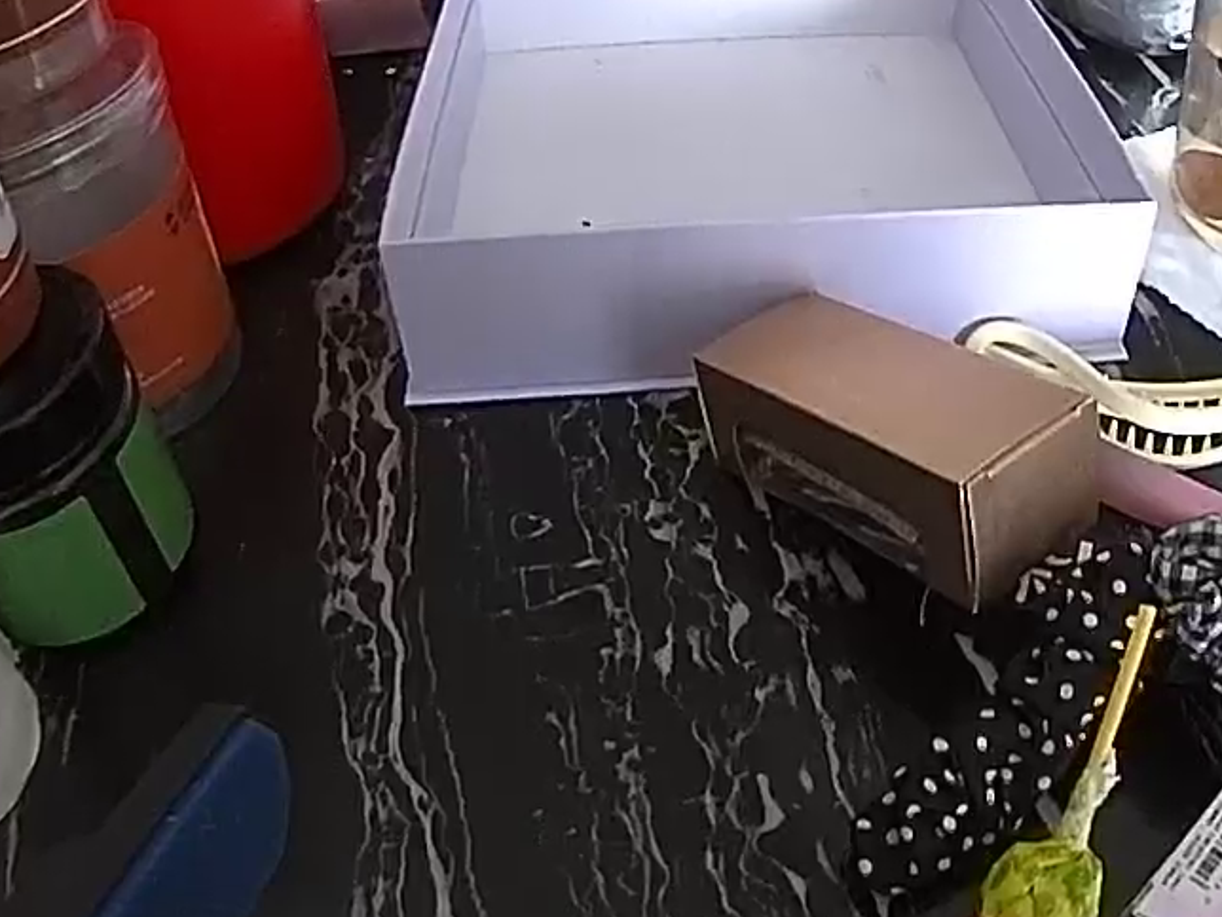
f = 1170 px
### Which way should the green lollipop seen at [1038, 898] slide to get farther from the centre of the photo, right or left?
right

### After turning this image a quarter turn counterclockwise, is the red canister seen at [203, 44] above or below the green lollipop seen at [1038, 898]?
below

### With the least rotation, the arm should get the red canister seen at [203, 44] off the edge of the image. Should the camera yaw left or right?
right

